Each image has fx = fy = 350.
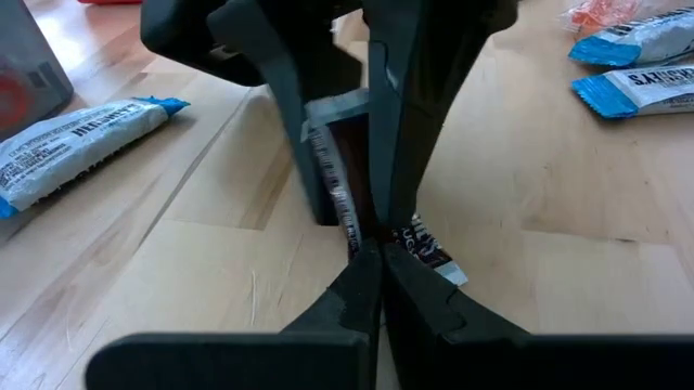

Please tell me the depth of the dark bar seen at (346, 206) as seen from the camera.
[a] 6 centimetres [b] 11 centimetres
b

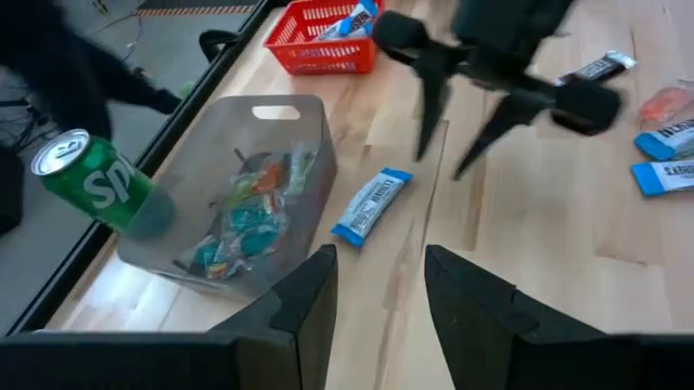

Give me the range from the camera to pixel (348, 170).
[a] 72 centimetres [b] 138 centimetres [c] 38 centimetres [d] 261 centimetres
c

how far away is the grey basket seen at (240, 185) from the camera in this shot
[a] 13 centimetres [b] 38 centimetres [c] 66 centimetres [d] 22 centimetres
b

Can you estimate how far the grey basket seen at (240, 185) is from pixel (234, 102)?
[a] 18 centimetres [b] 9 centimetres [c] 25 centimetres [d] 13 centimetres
b

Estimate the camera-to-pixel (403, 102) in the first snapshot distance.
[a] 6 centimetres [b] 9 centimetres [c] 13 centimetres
b

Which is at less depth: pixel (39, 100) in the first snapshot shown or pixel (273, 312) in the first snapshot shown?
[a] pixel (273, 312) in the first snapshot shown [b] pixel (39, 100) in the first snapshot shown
a

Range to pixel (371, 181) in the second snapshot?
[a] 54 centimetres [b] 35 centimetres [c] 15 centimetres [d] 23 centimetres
b

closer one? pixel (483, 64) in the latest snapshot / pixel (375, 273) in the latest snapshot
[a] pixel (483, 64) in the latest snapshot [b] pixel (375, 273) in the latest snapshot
a

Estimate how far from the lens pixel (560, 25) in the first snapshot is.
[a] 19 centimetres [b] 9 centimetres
a

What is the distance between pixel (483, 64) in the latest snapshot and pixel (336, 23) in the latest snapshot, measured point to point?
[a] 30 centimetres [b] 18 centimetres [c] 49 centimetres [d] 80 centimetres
a

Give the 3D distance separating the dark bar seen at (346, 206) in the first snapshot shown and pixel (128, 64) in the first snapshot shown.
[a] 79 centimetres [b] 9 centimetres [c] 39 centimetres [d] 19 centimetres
d

